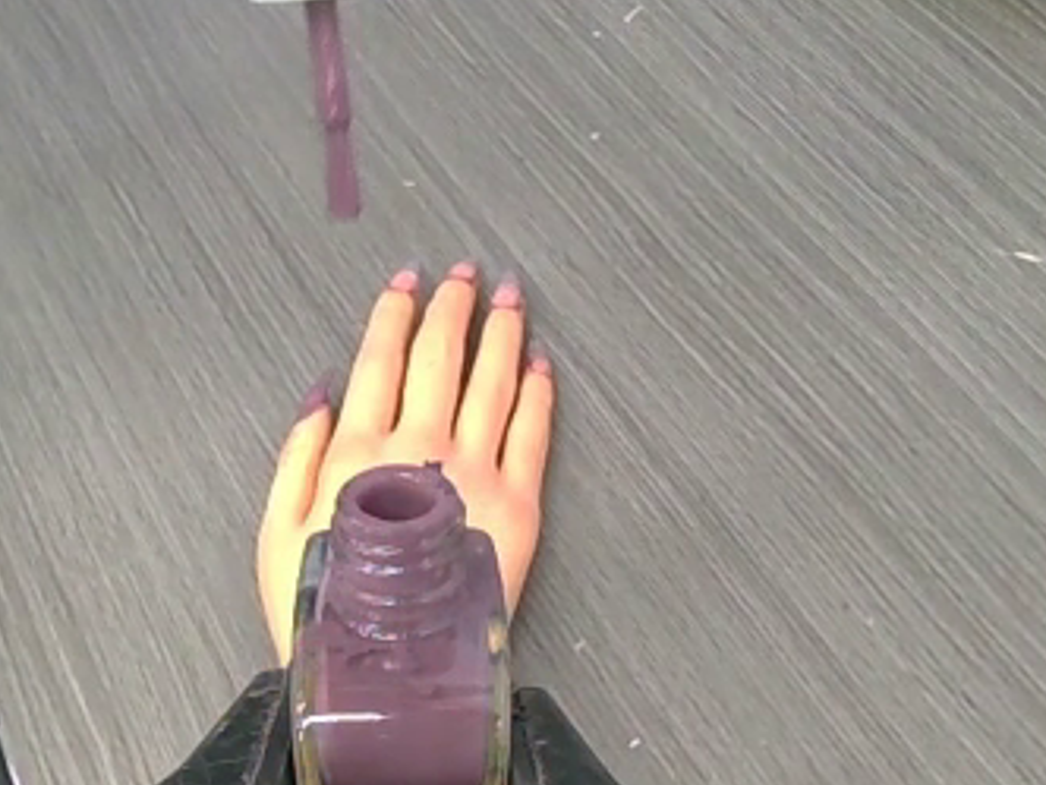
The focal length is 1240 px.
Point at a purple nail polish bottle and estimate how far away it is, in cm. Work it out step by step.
Pixel: (401, 651)
Edge pixels: (294, 704), (508, 704)
Span in pixels = 508 - 294 = 214 px
Real span ~ 1.9 cm
Distance = focal length * real span / span in pixels = 1240 * 1.9 / 214 = 11.0 cm
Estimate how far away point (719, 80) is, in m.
0.467
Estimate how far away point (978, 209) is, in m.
0.420
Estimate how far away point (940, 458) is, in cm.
38.0
